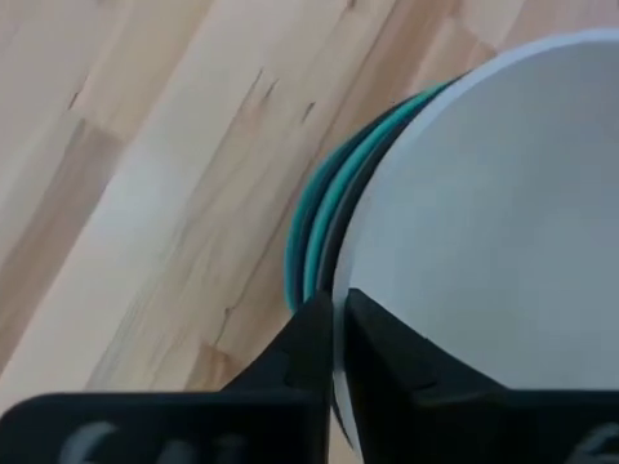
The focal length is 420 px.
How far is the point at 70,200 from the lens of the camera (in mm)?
233

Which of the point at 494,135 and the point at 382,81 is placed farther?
the point at 382,81

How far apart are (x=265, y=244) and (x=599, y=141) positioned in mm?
177

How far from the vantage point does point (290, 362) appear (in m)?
0.067

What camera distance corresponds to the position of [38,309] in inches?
9.08

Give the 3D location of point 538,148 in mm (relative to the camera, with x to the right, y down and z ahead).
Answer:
(69, -25, 128)

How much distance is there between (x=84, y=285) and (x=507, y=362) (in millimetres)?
219

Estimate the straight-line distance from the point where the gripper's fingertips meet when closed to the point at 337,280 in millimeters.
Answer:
14

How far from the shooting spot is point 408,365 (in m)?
0.066

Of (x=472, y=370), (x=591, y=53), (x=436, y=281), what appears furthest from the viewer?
(x=436, y=281)

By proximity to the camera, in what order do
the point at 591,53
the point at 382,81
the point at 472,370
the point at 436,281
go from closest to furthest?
1. the point at 472,370
2. the point at 591,53
3. the point at 436,281
4. the point at 382,81

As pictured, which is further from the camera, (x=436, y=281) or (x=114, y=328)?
(x=114, y=328)

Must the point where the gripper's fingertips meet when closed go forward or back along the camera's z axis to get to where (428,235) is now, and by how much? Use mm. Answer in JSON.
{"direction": "forward", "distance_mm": 18}

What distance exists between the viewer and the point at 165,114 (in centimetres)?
24.4

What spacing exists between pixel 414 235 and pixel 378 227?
14mm

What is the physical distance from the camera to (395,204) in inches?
4.69

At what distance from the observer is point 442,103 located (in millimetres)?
104

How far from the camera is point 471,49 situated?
11.27 inches

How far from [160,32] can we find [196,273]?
0.144 meters

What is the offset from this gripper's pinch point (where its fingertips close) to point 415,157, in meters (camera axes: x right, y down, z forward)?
(0.023, -0.040, 0.006)

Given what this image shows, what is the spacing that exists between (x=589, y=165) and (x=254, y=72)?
0.619 ft

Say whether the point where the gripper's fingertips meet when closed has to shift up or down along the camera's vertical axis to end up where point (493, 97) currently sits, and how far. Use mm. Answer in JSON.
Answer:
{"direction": "up", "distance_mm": 56}

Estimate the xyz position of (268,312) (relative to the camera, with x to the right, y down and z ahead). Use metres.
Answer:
(-0.026, 0.050, 0.260)

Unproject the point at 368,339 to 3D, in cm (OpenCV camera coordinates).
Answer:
(1.1, 2.0, 7.7)

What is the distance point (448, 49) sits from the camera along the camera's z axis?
0.282m

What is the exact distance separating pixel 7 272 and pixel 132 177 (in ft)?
0.286
